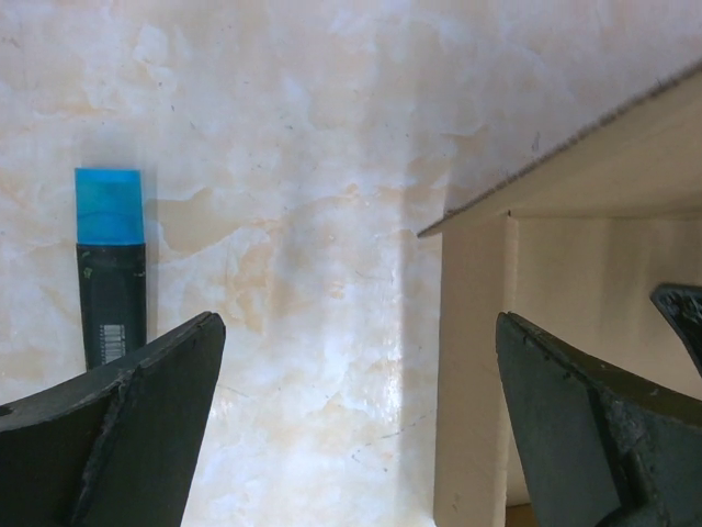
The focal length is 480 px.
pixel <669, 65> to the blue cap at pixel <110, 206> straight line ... 12 inches
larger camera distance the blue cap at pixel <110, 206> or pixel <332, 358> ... pixel <332, 358>
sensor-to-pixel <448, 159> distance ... 10 inches
